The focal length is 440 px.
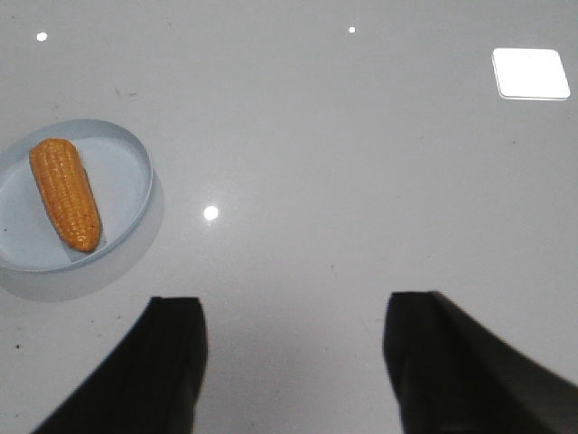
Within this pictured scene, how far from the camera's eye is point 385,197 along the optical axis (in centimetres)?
45.4

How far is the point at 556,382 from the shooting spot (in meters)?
0.074

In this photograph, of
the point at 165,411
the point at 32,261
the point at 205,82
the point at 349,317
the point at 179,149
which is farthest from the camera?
the point at 205,82

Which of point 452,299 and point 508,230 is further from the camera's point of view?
point 508,230

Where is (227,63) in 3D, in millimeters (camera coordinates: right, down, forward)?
(-74, -180, 562)

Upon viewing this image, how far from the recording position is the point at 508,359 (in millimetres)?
80

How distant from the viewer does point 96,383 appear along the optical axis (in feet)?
0.260

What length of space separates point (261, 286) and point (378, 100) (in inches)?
10.31

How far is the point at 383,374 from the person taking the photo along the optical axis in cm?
36.8

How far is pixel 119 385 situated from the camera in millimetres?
79

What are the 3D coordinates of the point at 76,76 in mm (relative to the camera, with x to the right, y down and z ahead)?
(-262, -162, 560)

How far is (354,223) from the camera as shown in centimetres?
44.0

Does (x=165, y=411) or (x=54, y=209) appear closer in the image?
(x=165, y=411)

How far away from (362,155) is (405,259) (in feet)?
0.413

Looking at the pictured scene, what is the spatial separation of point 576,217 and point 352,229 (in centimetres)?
21.6

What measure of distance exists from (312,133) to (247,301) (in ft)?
0.671

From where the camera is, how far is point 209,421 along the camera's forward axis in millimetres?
355

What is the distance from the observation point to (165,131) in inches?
20.06

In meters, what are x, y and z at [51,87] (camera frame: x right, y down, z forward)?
(-0.290, -0.147, 0.553)

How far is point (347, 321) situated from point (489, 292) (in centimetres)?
13.1

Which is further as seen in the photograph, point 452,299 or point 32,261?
point 32,261

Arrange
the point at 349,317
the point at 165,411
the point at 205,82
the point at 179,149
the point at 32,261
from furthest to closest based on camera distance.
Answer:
the point at 205,82, the point at 179,149, the point at 32,261, the point at 349,317, the point at 165,411
